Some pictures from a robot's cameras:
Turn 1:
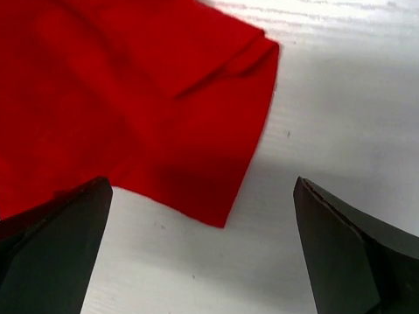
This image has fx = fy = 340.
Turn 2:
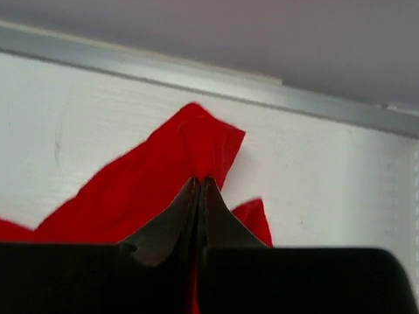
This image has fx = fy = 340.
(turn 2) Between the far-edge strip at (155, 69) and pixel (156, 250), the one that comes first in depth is pixel (156, 250).
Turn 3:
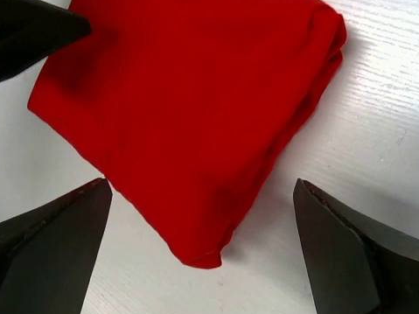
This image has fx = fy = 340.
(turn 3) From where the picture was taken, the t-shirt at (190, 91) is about 241 millimeters away.
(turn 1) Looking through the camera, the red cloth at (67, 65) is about 153 millimeters away.
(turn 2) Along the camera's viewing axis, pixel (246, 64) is 283 millimeters out.
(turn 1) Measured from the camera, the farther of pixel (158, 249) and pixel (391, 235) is pixel (158, 249).
